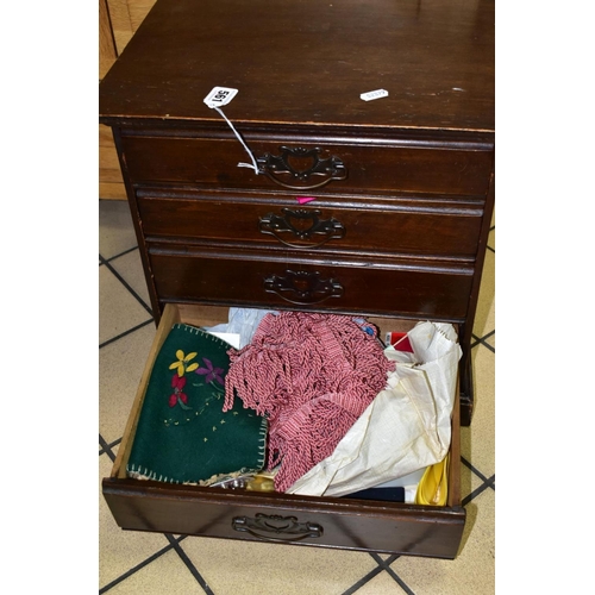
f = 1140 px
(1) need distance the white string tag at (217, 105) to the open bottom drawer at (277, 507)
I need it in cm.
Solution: 47 cm
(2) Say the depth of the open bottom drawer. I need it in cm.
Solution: 131 cm
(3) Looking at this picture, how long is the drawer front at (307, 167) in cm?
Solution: 43 cm
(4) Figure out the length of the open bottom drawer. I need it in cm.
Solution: 41 cm
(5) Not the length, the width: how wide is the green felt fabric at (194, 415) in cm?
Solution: 20 cm
